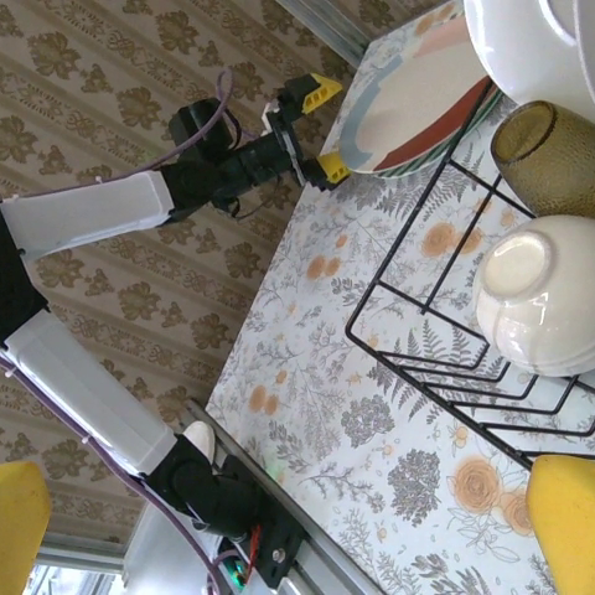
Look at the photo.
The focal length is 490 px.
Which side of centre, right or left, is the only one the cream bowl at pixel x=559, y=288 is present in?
Right.
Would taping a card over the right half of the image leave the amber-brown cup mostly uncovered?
No.
